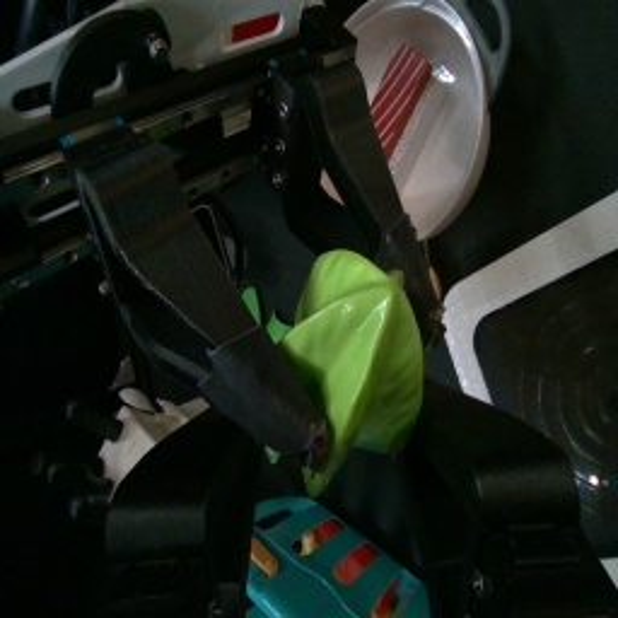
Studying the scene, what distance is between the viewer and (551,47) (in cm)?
23.4

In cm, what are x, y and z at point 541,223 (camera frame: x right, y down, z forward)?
(15.1, -4.3, 24.4)

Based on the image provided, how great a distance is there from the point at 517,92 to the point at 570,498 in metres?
0.236

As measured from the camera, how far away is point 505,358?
247mm

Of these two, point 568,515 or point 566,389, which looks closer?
point 568,515

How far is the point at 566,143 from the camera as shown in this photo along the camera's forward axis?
0.233 m

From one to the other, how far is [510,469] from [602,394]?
0.199 m

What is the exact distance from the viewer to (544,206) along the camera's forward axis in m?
0.243

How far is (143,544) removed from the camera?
0.069m

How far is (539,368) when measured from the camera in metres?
0.237

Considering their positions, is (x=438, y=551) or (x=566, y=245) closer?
(x=438, y=551)

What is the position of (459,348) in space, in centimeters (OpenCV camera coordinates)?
(10.3, 2.0, 25.9)

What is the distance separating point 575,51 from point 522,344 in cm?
13.7

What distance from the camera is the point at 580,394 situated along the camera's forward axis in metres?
0.226

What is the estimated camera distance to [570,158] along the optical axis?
23.3cm

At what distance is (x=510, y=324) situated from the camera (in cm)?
24.5

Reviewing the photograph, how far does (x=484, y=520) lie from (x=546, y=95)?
9.53 inches

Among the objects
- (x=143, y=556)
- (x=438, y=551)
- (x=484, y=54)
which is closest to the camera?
(x=143, y=556)

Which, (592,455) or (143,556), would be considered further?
(592,455)

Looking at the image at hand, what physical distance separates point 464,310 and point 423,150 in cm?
8.7

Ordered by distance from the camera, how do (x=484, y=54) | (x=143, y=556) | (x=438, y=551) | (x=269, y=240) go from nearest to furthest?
1. (x=143, y=556)
2. (x=438, y=551)
3. (x=484, y=54)
4. (x=269, y=240)

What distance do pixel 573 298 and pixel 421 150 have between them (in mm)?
118

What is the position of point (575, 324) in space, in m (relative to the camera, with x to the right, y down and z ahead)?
(0.160, 0.006, 0.225)
